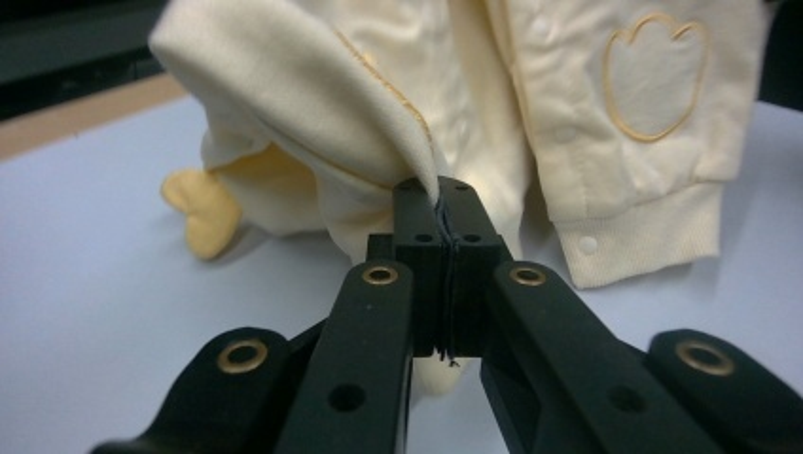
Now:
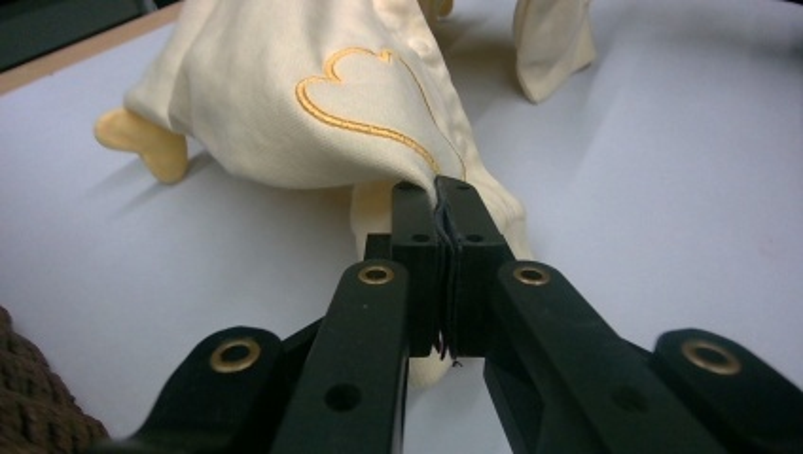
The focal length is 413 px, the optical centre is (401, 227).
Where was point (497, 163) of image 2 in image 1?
hidden
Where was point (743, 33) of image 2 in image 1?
out of view
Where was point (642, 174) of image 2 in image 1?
out of view
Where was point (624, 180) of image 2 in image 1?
out of view
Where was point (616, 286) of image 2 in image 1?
out of view
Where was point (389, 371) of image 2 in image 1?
on the gripper
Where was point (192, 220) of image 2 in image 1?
hidden
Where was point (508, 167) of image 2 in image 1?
hidden
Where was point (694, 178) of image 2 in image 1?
out of view
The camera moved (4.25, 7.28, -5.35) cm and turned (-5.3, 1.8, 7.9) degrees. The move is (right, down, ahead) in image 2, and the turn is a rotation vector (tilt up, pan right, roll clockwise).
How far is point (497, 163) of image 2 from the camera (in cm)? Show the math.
Match in image 1: hidden, so can't triangulate
Estimated depth ≈ 23.4 cm
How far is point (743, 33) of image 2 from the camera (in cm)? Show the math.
Match in image 1: out of view, so can't triangulate
Estimated depth ≈ 33.1 cm
